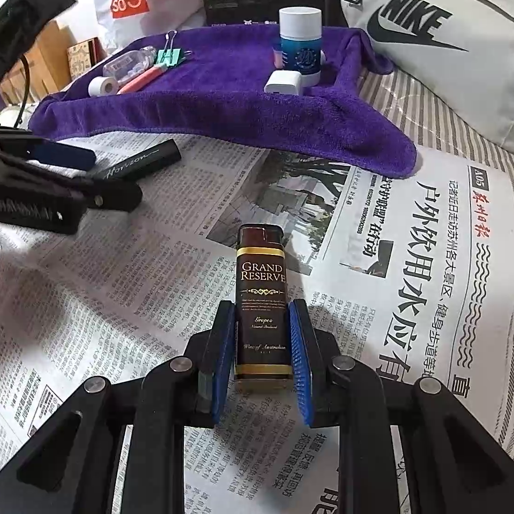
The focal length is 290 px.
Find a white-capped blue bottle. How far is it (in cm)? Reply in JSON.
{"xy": [299, 21], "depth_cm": 18.1}
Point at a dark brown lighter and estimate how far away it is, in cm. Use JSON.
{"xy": [263, 335], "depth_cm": 10.9}
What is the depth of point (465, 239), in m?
0.129
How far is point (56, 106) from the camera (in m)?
0.233
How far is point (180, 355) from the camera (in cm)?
11.0
